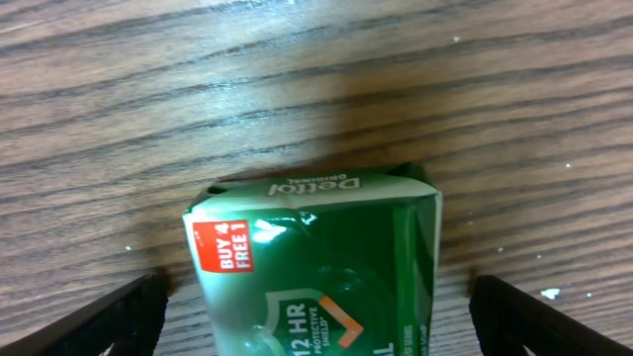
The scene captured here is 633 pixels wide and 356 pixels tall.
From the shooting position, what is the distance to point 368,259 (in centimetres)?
6.7

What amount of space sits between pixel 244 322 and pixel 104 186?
0.179 feet

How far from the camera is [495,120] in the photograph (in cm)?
8.2

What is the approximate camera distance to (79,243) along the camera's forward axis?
0.094 metres

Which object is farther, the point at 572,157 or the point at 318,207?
the point at 572,157

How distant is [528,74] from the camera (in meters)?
0.078

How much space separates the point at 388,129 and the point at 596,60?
0.052m

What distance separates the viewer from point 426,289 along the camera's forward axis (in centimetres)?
7.0

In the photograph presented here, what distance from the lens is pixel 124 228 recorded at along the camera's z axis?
0.092 m

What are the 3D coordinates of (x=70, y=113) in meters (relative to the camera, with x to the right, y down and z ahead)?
(-0.063, -0.016, 0.082)

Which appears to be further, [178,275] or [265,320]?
[178,275]

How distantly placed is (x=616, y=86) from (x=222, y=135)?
10.0cm

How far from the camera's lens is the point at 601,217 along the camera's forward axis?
9.0cm

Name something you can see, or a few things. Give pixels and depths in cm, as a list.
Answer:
- green soap packet (316, 267): 6.7 cm

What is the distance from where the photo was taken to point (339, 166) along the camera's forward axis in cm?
8.6

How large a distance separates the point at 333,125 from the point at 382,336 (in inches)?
2.02

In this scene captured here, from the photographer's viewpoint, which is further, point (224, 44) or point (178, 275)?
point (178, 275)

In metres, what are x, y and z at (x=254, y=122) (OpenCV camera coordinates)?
(-0.015, -0.014, 0.082)
